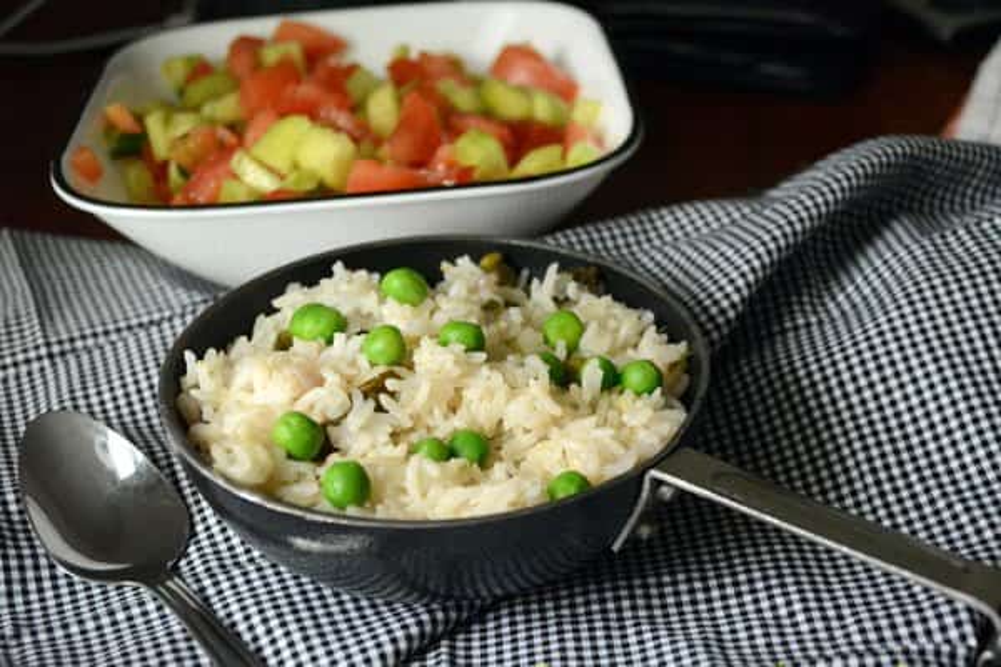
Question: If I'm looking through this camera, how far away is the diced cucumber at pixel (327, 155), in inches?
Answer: around 20.2in

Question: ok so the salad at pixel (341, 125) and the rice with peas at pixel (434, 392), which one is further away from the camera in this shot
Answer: the salad

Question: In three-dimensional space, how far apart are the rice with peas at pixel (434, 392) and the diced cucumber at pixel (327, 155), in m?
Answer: around 0.118m

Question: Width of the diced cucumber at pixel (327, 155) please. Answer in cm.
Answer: around 1.6cm

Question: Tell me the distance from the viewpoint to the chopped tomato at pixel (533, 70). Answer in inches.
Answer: around 22.4in

